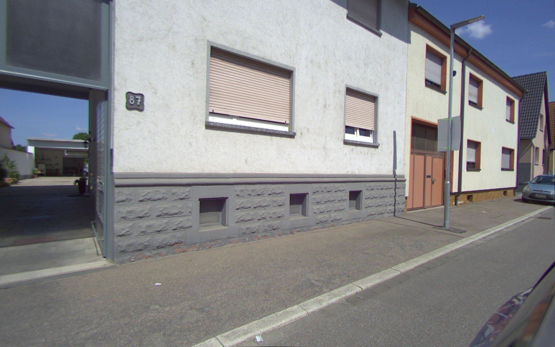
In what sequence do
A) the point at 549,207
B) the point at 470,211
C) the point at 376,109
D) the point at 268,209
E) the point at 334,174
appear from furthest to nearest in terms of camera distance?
the point at 549,207
the point at 470,211
the point at 376,109
the point at 334,174
the point at 268,209

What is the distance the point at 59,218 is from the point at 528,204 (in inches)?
703

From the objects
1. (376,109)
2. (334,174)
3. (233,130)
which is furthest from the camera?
(376,109)

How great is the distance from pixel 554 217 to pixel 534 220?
1.59 m

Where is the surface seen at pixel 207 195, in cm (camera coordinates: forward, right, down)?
(498, -115, 43)

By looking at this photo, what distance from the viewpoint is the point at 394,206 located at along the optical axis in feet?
28.8

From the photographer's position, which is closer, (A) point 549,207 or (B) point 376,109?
(B) point 376,109

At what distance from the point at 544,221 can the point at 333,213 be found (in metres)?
7.24

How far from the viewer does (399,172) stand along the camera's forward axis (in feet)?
29.7

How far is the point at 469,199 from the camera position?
1336 centimetres

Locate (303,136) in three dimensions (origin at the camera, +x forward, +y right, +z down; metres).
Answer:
(6.53, 0.68, -0.75)

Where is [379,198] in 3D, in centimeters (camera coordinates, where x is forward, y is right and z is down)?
(829, 305, 78)

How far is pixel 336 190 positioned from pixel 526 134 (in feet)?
75.1

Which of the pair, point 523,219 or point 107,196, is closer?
point 107,196

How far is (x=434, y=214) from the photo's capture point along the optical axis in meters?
9.13

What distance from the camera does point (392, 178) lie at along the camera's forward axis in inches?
342

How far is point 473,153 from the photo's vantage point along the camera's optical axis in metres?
13.5

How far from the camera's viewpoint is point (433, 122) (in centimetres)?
1074

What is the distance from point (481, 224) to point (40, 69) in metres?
10.2

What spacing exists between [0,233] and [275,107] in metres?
5.88

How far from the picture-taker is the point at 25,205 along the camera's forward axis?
869 cm

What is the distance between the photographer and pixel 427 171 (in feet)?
35.8

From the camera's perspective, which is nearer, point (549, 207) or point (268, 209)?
point (268, 209)
